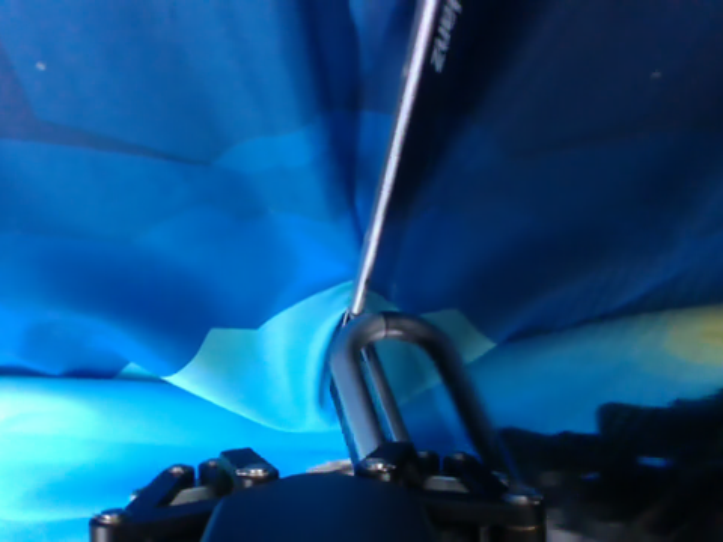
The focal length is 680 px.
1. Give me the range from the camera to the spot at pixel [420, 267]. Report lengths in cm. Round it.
40
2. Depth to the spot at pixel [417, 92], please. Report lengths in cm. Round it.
28
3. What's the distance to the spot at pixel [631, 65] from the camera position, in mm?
351
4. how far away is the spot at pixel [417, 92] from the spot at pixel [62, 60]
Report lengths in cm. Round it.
15
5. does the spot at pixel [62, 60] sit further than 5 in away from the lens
Yes.
